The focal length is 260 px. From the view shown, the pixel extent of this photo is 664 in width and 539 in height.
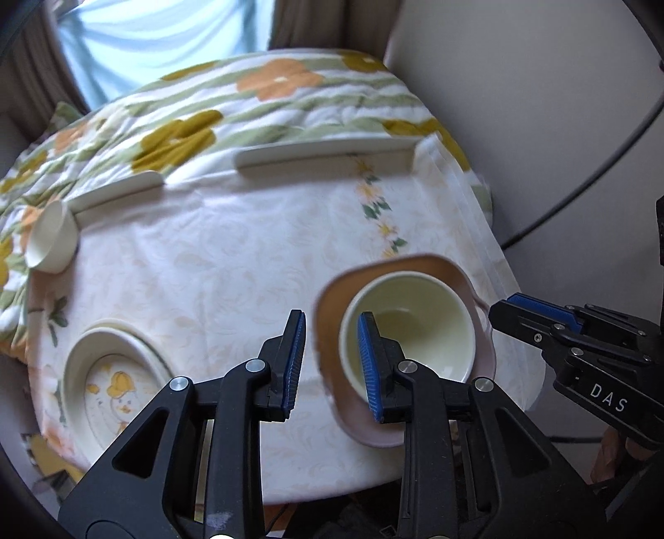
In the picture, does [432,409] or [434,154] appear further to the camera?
[434,154]

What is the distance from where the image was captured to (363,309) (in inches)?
7.52

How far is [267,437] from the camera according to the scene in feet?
0.605

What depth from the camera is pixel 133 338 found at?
0.169 metres

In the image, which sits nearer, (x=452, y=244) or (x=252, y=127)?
(x=452, y=244)

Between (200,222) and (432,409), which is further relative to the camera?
(200,222)

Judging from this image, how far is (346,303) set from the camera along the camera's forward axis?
18.7 centimetres

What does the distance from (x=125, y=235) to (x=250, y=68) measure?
2.644 feet

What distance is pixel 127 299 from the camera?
220mm

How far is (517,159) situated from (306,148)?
2.126 feet

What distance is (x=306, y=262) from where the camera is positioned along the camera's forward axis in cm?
26.6

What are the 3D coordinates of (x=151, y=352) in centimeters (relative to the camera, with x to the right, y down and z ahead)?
(-15.7, 8.5, 17.0)

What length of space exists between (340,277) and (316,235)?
0.098 meters

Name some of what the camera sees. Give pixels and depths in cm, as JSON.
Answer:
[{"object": "bed blanket", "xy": [257, 108], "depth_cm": 63.8}]

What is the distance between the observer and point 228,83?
0.687m

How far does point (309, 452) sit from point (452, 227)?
0.968 feet

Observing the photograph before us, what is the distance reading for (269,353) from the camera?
8.7 cm

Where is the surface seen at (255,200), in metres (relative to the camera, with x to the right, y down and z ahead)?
(-0.092, -0.065, 0.293)
